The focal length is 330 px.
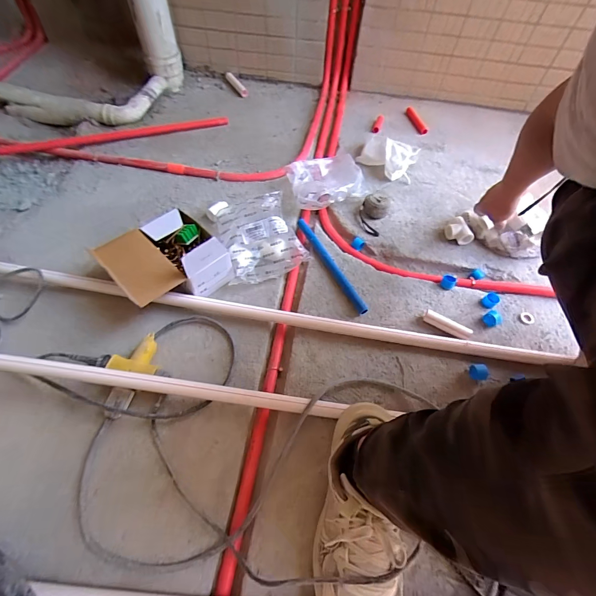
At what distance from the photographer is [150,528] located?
469 millimetres

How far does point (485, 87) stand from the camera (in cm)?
112.4

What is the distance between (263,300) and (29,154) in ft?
2.487

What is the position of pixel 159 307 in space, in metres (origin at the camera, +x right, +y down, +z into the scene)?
(-0.272, 0.020, 0.654)

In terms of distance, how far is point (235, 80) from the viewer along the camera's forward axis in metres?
1.111

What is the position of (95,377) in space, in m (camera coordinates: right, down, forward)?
(-0.320, 0.126, 0.524)

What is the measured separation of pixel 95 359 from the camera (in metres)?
0.573

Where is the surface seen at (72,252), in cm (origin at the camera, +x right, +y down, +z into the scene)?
(-50.4, -10.0, 74.1)

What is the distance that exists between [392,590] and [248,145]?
1.009 metres

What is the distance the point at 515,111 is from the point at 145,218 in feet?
4.137

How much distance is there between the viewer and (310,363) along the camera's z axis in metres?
0.621

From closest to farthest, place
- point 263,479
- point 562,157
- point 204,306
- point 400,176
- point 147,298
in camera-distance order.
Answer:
point 562,157 < point 263,479 < point 147,298 < point 204,306 < point 400,176

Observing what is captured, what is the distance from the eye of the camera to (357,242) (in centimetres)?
79.6

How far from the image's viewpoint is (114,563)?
1.456 feet

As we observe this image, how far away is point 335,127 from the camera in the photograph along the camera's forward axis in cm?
109.9

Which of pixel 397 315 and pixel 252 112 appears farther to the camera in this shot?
pixel 252 112

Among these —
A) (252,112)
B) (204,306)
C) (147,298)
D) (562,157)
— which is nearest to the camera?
(562,157)

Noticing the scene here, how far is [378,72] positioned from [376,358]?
98.2 cm

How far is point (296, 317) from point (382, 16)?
0.975 meters

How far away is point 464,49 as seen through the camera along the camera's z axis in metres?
1.058

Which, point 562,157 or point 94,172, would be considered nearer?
point 562,157

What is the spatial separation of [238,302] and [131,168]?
1.609 ft

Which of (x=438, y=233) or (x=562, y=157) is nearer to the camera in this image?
(x=562, y=157)
